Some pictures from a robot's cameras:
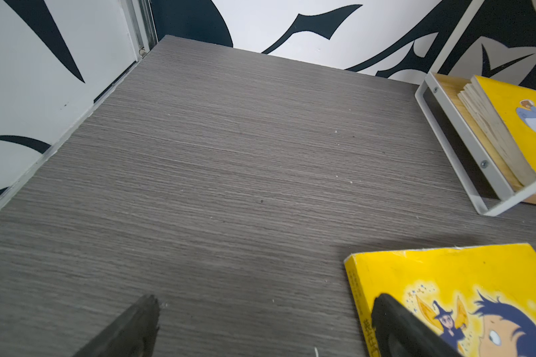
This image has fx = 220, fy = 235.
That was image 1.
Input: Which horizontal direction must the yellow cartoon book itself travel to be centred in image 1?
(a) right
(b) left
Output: b
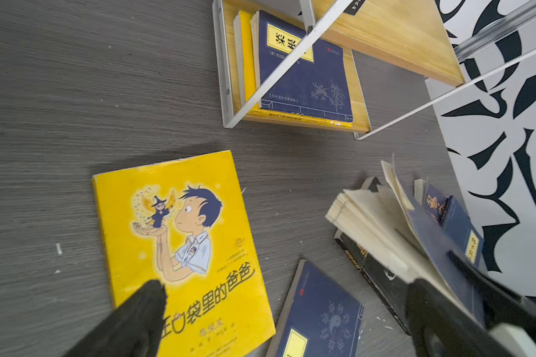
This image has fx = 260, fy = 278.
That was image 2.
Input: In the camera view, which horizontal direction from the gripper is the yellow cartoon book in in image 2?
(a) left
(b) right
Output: a
